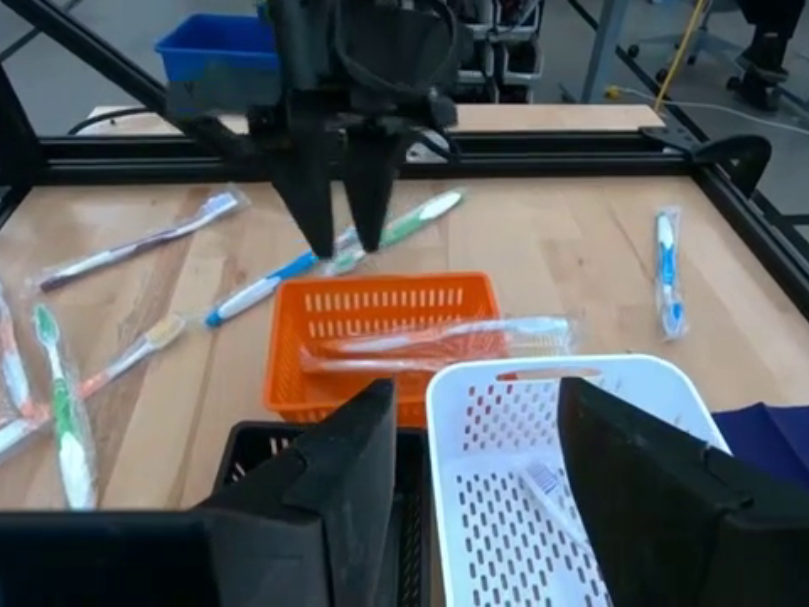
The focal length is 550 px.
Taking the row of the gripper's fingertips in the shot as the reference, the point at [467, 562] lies below it.
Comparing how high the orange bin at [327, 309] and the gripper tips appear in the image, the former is higher.
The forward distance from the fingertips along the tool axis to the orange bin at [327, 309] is 27.9 cm.
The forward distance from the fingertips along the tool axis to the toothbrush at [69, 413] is 20.8 cm.
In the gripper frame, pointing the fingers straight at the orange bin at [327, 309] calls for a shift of 8.1 cm to the left and 8.8 cm down.
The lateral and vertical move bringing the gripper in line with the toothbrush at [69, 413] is 24.1 cm to the left and 13.4 cm down.
